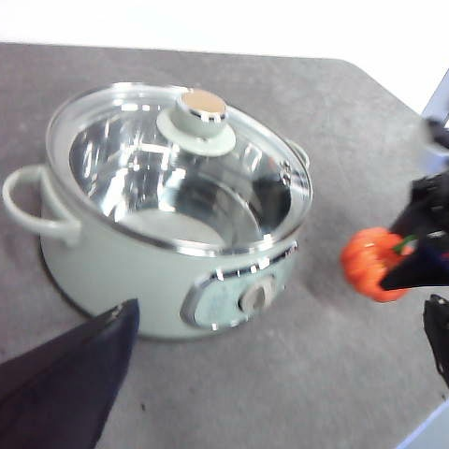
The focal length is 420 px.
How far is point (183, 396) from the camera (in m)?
0.377
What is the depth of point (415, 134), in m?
0.987
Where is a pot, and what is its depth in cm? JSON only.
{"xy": [176, 200], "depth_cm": 51.2}
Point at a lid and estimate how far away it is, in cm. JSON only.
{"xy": [251, 192], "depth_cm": 48.9}
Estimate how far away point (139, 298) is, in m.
0.348
